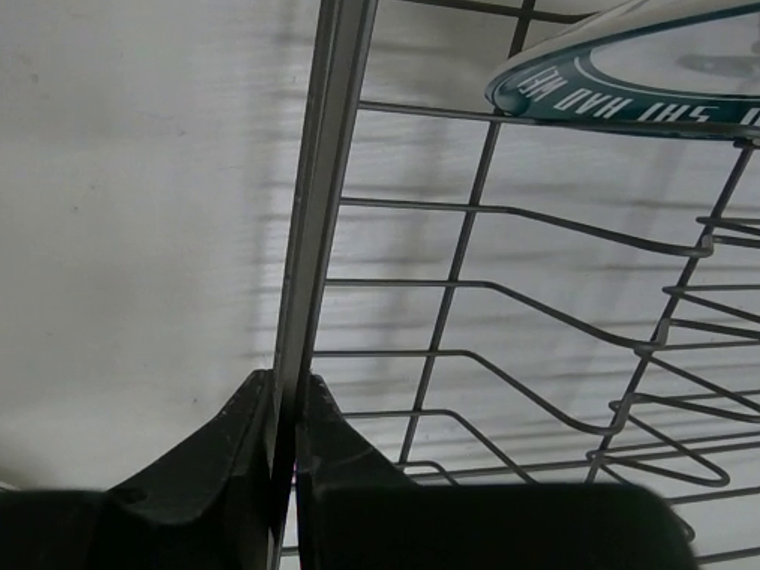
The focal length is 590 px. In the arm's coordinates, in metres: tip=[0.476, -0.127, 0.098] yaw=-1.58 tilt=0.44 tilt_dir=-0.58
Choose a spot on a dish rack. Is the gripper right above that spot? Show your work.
Dish rack: at (673, 456)
Spot straight below the gripper: (238, 262)
Error right in the image ≈ 0.264 m
Error up in the image ≈ -0.170 m
Image right, in the arm's axes = (cos(yaw), sin(yaw)) = (cos(-1.58), sin(-1.58)) = (-0.009, -1.000)
Image up, in the arm's axes = (-sin(yaw), cos(yaw)) = (1.000, -0.009)
Move = error right * image right + error up * image up = 0.264 * (-0.009, -1.000) + (-0.170) * (1.000, -0.009) = (-0.172, -0.262) m
New position = tip + move = (0.476, -0.127) + (-0.172, -0.262) = (0.304, -0.389) m
Length of the move = sqrt((-0.172)^2 + (-0.262)^2) = 0.313 m
Lined up (within 0.02 m)? 0.313 >= 0.02, so no
